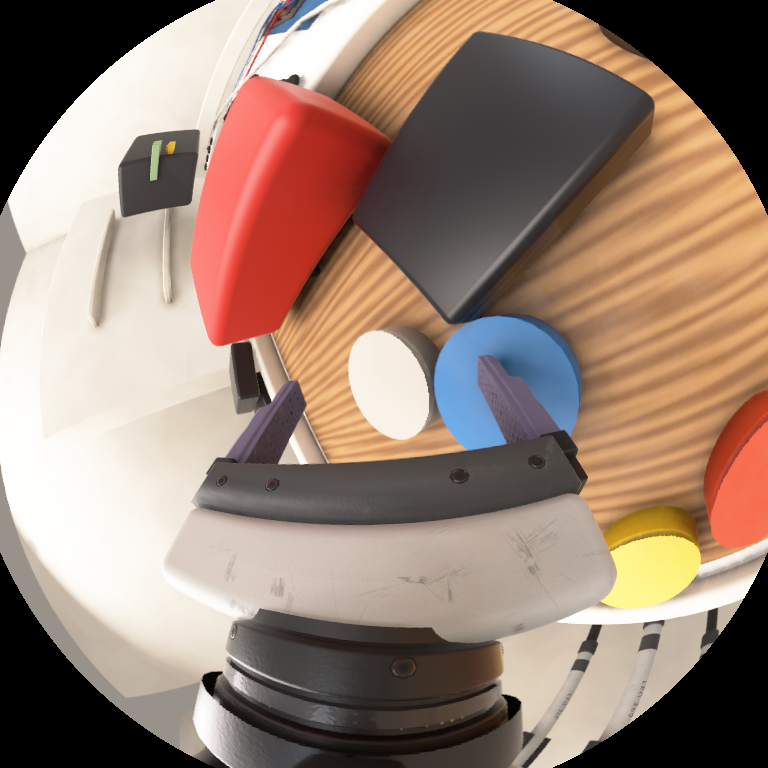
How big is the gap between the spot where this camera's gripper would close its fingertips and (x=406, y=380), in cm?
6.7

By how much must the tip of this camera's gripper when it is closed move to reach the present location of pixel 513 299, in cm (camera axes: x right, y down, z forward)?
(9.2, -6.0, 0.7)

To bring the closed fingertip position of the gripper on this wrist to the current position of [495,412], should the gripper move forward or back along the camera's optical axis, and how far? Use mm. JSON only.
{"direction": "back", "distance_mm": 35}

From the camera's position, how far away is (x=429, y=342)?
8.76 inches

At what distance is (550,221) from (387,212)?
117mm

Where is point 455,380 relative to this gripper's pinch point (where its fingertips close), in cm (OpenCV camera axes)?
(5.1, -0.1, 2.8)

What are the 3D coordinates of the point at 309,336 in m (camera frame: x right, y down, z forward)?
(-0.121, -0.077, 0.394)

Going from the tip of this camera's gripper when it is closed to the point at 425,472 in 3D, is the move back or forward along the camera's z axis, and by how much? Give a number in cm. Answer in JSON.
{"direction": "back", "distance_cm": 9.3}

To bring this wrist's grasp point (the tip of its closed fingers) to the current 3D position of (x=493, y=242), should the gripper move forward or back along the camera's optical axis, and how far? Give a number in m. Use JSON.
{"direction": "back", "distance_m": 0.035}

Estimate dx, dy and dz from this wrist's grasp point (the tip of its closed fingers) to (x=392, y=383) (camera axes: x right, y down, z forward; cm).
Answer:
(0.6, 0.1, 7.9)

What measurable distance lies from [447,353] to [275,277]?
212mm

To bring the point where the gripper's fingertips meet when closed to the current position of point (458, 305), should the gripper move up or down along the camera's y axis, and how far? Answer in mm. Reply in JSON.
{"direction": "up", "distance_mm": 48}

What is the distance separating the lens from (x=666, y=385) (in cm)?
8.9

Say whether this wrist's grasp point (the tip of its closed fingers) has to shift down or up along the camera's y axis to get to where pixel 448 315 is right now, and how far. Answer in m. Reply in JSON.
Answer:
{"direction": "up", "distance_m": 0.043}

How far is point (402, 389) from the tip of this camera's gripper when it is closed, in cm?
7.3

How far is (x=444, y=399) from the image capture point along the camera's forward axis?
193 millimetres

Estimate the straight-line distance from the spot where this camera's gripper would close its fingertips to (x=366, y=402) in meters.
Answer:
0.121

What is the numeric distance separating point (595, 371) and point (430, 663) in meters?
0.182

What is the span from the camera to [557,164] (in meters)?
0.072

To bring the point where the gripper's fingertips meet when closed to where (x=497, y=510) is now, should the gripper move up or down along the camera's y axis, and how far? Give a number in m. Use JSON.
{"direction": "down", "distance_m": 0.029}
